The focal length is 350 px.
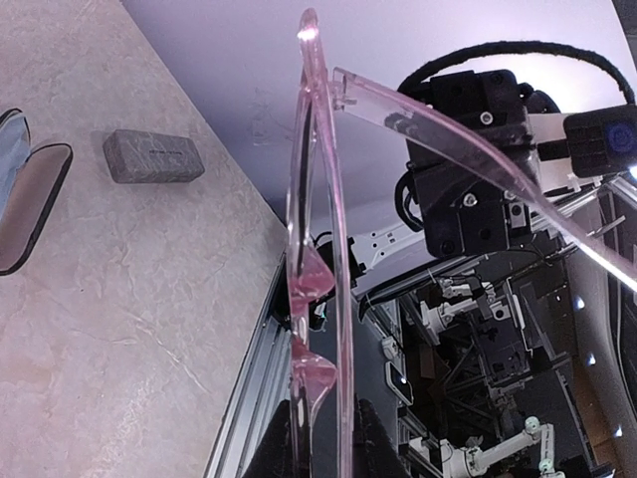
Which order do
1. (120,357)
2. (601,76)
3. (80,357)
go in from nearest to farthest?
(80,357)
(120,357)
(601,76)

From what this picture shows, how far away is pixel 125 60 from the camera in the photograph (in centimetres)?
49.2

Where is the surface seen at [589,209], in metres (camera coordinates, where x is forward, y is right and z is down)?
(0.696, 0.674, -0.075)

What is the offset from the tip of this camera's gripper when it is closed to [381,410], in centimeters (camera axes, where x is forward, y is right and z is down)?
(64.9, 14.3, 34.6)

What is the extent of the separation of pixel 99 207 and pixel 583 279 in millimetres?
5112

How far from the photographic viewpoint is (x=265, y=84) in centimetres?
67.5

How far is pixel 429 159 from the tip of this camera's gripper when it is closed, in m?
0.13

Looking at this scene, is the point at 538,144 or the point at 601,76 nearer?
the point at 538,144

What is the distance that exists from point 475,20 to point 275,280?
0.64 meters

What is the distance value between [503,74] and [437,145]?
0.199 ft

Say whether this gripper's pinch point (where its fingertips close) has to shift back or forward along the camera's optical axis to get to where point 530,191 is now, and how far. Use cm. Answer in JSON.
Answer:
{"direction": "forward", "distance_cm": 5.7}

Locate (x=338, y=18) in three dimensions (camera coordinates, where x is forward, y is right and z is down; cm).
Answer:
(59.0, 3.7, -42.9)

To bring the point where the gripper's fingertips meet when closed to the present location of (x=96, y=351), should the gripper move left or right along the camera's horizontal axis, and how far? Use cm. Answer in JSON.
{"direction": "left", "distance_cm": 21.6}

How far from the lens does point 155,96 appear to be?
53.7cm

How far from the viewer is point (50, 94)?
32.8 centimetres

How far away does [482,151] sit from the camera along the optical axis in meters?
0.15

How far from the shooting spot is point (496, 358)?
3.43 metres

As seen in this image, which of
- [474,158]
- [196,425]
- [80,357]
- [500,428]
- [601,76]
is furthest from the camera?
[500,428]

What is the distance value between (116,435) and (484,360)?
3.93 meters

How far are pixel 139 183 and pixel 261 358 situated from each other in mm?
303

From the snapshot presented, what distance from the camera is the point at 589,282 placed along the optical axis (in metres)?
3.63

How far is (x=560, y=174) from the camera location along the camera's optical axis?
6.51 inches

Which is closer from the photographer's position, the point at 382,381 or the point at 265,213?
the point at 265,213

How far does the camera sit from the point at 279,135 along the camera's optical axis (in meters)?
0.73

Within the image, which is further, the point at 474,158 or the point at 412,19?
the point at 412,19

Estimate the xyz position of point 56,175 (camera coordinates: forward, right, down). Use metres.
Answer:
(0.262, -0.247, -0.060)

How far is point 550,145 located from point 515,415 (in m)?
3.55
